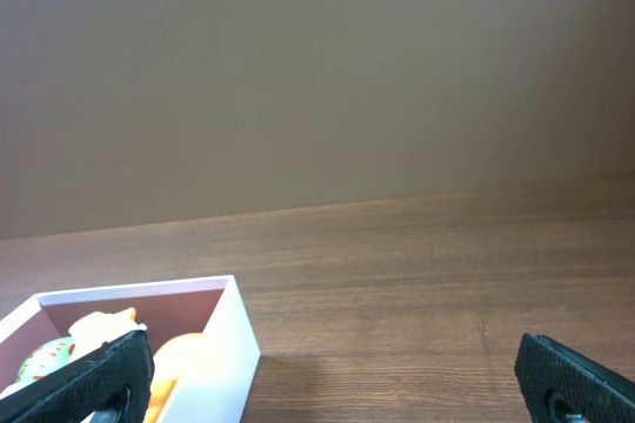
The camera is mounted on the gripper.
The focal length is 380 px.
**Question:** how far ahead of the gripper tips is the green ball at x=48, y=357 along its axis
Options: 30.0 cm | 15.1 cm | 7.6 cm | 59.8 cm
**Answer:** 15.1 cm

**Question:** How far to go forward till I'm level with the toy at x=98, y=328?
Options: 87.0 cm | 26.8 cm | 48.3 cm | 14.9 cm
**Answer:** 14.9 cm

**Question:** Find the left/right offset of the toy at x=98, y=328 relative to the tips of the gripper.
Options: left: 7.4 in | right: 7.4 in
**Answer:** left: 7.4 in

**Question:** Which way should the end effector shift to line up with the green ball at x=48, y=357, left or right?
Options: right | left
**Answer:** left

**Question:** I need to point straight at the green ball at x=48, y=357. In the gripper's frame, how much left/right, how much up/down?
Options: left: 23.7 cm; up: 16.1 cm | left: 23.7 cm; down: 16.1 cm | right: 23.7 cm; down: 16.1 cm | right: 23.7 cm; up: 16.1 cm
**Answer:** left: 23.7 cm; down: 16.1 cm

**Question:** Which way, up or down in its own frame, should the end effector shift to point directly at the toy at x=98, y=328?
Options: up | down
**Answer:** down

